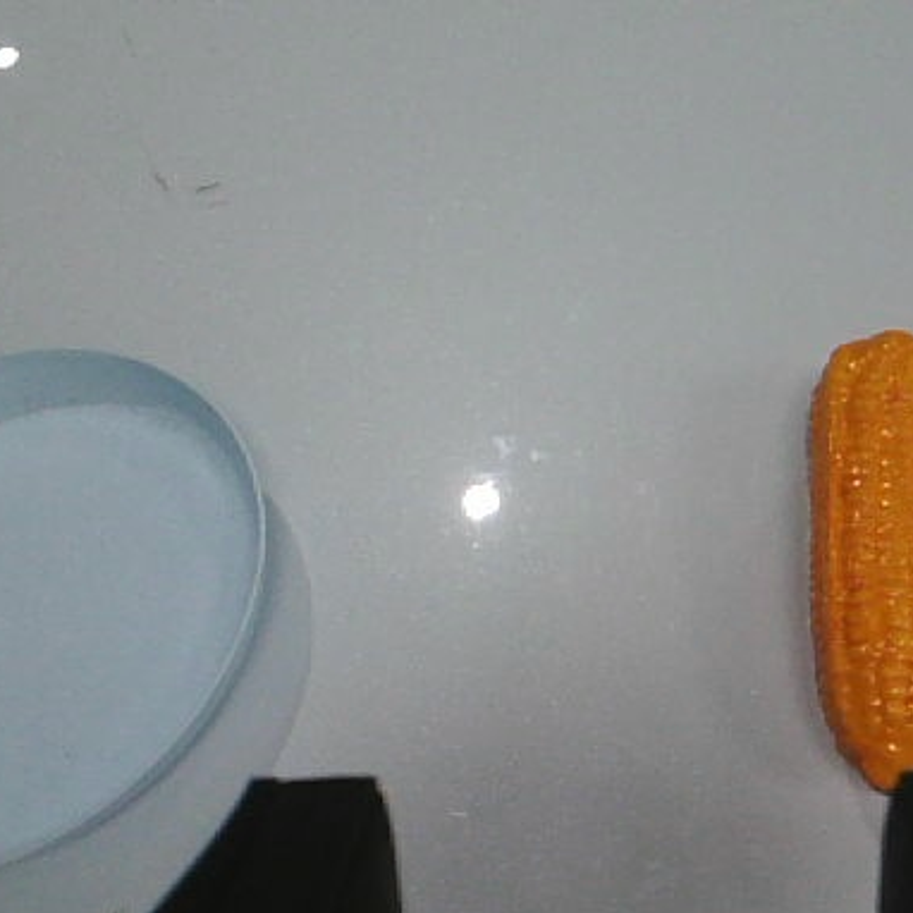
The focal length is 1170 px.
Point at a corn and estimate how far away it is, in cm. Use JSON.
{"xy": [890, 400], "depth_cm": 33.7}
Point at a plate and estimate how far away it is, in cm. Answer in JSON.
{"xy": [60, 519], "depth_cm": 40.1}
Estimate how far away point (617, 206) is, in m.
0.440
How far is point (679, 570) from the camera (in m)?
0.367
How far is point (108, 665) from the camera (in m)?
0.372
